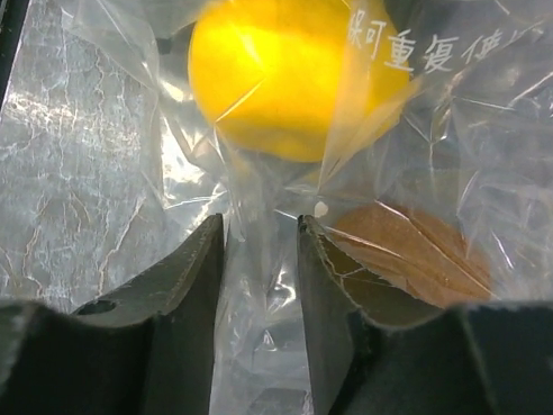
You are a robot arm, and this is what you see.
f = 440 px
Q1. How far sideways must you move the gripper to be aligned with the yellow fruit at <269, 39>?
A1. 3mm to the right

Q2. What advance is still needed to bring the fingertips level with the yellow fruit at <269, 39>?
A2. 52mm

